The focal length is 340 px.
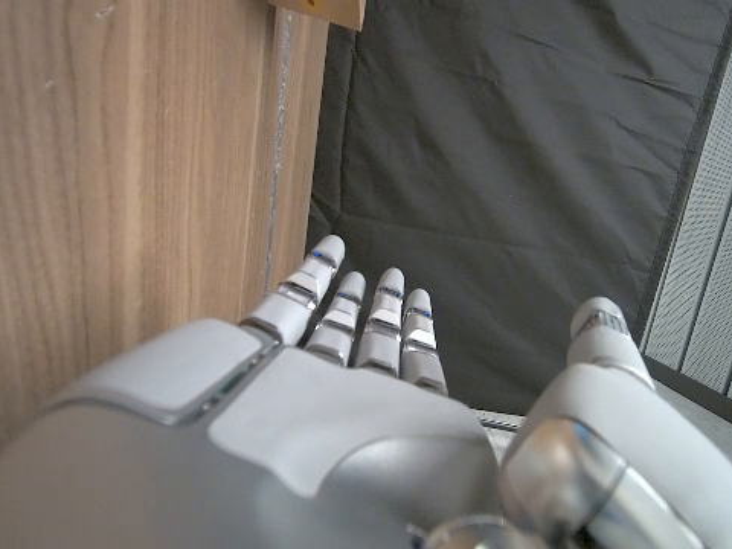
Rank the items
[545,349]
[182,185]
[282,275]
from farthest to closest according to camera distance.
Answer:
[545,349] → [282,275] → [182,185]

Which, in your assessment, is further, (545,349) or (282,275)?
(545,349)

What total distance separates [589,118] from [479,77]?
0.823ft

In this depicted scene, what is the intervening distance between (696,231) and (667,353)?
0.498 metres

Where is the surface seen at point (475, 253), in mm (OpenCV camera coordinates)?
(242, -41, 716)

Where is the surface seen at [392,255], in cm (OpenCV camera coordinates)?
(6.1, -3.7, 72.2)

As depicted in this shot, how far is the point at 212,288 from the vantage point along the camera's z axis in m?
0.309

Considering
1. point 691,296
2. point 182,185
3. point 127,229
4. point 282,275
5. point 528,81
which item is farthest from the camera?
point 691,296

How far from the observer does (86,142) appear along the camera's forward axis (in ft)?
0.546

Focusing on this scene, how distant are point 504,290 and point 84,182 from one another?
2.330ft

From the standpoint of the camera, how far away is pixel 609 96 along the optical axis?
25.75 inches

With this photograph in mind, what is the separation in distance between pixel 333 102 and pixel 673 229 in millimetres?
800

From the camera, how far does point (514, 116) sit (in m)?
0.668

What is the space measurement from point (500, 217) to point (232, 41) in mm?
574

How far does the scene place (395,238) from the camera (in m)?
0.716

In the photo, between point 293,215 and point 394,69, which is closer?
point 293,215

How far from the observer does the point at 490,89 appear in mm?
662

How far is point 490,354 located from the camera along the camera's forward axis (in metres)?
0.754

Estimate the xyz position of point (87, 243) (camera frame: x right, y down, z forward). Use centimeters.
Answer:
(-12.3, -1.2, 17.5)

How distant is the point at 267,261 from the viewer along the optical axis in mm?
456

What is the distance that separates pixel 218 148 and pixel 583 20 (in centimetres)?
75.1

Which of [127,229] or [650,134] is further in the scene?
[650,134]

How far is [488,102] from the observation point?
0.666 meters
